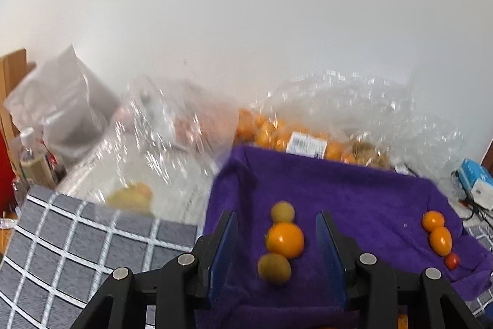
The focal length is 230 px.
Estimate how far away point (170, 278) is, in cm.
6.3
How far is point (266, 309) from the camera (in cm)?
12.0
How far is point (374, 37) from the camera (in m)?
0.361
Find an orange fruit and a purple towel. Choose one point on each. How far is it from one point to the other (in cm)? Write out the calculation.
Orange fruit: pixel (285, 239), depth: about 18.3 cm
Purple towel: pixel (375, 207), depth: about 28.7 cm
Difference across the image: about 12.9 cm
Depth difference = 28.7 - 18.3 = 10.4 cm
Distance = sqrt(difference across the image^2 + depth difference^2) = sqrt(12.9^2 + 10.4^2) = 16.6 cm
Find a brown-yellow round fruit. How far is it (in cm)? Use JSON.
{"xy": [275, 270], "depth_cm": 16.1}
